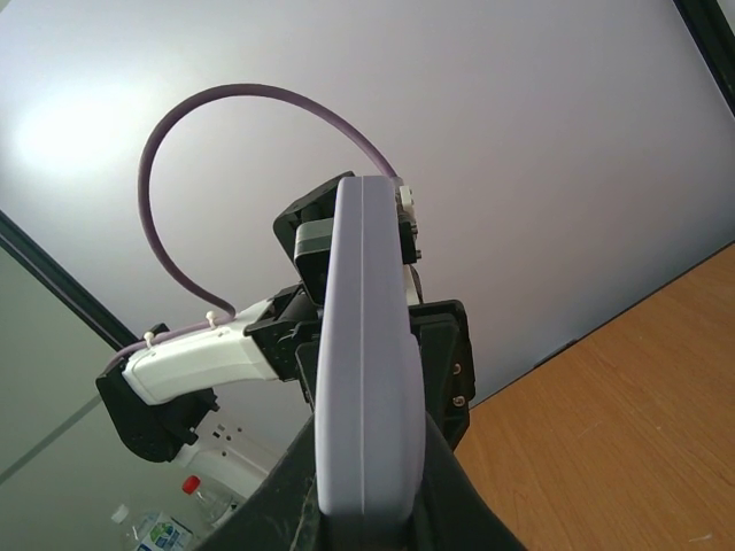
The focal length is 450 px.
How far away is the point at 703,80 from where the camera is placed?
66.0cm

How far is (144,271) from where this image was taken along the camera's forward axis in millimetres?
758

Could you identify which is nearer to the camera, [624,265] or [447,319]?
[447,319]

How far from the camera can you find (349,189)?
0.100 metres

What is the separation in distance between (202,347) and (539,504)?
0.439 m

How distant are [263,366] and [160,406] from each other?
0.169 m

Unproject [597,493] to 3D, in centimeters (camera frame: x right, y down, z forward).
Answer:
(26.1, 24.9, 50.3)

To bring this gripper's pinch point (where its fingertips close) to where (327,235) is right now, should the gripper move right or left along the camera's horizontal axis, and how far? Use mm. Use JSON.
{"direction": "left", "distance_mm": 21}

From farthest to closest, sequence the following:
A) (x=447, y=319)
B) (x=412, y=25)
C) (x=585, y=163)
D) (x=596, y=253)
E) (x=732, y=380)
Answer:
(x=596, y=253), (x=585, y=163), (x=412, y=25), (x=732, y=380), (x=447, y=319)

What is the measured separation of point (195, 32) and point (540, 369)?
732mm

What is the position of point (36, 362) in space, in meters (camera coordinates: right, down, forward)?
(-0.688, 0.185, 0.924)

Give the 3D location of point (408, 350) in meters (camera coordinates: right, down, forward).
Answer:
(0.006, 0.011, 0.066)

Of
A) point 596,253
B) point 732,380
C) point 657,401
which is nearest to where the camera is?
point 732,380

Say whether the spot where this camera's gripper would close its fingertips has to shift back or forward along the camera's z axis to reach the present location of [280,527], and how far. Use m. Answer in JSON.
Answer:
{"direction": "back", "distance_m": 0.040}

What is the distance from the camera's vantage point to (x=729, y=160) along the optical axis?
0.697 meters

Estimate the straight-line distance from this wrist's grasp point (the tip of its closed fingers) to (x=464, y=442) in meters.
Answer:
0.683

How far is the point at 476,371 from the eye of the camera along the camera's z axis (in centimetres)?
83.0

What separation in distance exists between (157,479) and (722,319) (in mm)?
1123

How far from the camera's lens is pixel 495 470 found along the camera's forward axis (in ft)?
2.057

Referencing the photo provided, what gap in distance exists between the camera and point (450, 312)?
0.255 m

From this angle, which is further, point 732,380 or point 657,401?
point 657,401

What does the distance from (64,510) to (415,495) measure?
4.411 feet

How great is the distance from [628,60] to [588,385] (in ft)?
1.564

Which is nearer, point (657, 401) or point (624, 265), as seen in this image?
point (657, 401)

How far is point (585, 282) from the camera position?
77.0 cm

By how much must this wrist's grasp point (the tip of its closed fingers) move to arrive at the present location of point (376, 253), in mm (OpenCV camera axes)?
(0, -36, -15)

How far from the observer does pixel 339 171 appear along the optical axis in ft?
2.283
